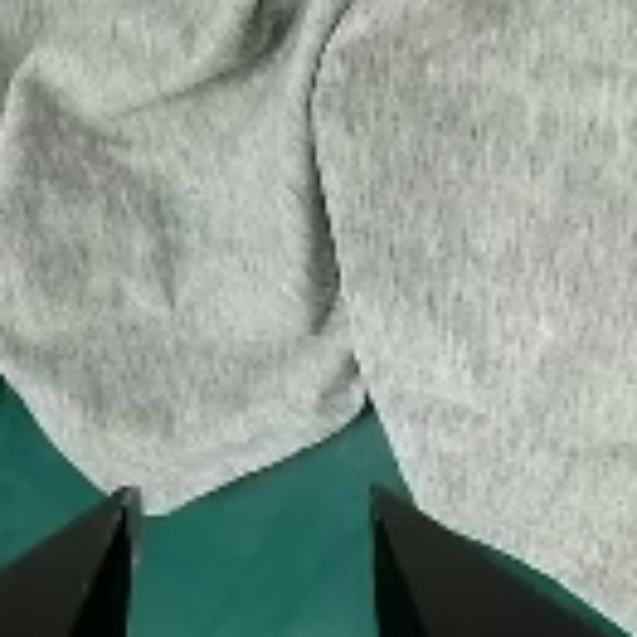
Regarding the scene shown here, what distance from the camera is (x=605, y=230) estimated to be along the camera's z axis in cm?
29.1

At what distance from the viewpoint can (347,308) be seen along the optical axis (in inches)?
12.94

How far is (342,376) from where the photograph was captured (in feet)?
1.108

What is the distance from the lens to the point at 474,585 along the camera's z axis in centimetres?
13.0

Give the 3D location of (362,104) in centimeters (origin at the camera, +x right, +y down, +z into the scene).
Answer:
(1.1, -5.7, 30.1)

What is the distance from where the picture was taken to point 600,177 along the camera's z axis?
0.290m

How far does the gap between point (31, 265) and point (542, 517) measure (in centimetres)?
18.2

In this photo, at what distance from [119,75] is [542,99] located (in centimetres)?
12.8

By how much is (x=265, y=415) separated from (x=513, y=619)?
0.238m

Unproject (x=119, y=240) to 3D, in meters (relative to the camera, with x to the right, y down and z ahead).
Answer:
(-0.065, -0.026, 0.362)

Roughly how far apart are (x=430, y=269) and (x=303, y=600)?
13.5 centimetres

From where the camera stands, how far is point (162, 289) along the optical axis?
0.362 m

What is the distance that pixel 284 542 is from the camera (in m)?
0.376

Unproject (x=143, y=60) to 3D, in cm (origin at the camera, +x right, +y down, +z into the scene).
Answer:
(-5.3, -7.8, 33.6)

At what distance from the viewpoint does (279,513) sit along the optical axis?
37.4cm

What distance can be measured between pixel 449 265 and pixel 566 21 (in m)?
0.067

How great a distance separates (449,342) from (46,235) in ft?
0.470

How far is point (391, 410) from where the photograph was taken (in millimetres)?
314
